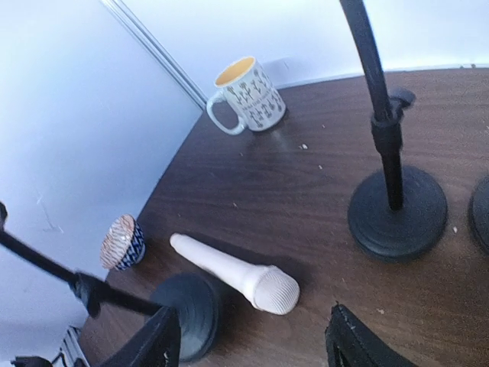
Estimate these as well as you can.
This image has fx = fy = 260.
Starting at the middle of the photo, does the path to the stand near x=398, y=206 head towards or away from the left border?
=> away from
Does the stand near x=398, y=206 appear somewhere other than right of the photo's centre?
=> no
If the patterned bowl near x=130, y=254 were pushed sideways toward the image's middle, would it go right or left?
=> right
